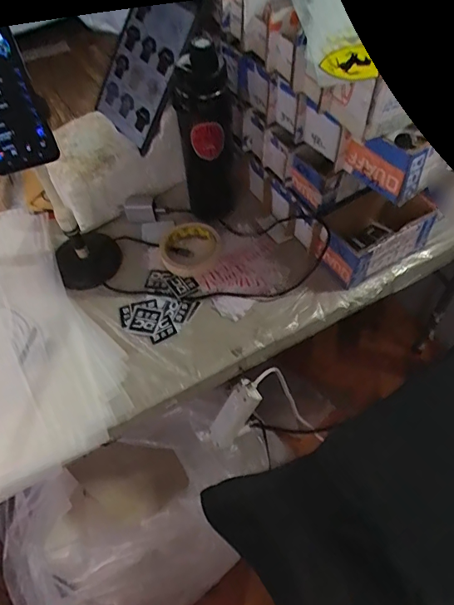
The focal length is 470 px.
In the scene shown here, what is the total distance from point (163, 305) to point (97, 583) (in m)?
0.462

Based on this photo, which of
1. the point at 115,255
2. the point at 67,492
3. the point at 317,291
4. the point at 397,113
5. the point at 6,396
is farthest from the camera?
the point at 67,492

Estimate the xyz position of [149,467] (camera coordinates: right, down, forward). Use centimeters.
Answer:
(-15.3, 32.6, 92.3)

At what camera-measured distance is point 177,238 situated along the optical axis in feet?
2.481

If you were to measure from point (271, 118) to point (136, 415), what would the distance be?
44.5 cm

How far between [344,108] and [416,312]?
3.388 ft

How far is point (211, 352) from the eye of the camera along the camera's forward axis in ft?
2.123

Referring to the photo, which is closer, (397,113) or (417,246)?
(397,113)

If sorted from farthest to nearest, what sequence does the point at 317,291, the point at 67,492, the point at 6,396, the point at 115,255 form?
the point at 67,492
the point at 115,255
the point at 317,291
the point at 6,396

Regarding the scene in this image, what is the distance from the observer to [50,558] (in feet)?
2.504

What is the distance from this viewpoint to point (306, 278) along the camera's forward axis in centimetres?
67.7

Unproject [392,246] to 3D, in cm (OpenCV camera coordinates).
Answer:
(23.6, -8.0, 67.0)

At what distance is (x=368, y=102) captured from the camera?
47.8cm

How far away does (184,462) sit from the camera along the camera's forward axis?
875 mm

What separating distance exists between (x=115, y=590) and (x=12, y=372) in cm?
40.6

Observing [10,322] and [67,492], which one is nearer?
[10,322]

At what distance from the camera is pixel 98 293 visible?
0.720 m

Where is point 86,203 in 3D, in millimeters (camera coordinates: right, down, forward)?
(-221, -156, 734)

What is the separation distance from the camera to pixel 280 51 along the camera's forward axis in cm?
56.2

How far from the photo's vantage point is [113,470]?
909 mm

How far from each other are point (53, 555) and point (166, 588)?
0.630 feet

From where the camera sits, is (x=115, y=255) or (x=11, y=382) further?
(x=115, y=255)

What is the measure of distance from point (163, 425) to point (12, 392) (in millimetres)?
314
